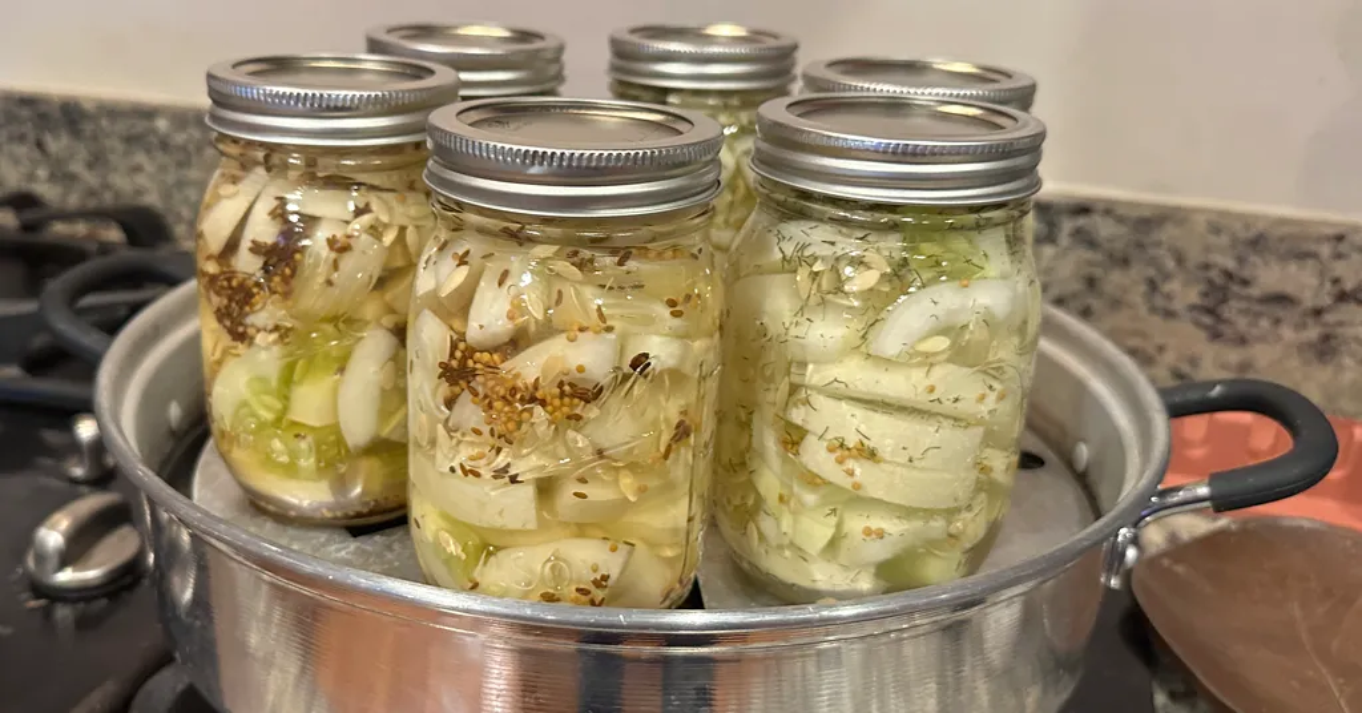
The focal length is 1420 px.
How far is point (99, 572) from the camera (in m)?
0.47
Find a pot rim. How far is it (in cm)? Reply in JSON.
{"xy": [641, 616], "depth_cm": 33.4}
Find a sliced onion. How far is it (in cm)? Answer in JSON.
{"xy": [913, 385], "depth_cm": 37.7}
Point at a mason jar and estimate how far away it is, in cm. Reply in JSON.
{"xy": [567, 351], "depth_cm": 35.3}
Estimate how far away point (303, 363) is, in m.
0.42
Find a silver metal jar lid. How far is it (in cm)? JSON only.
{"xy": [572, 157], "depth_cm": 33.7}
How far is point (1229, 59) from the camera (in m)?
0.57
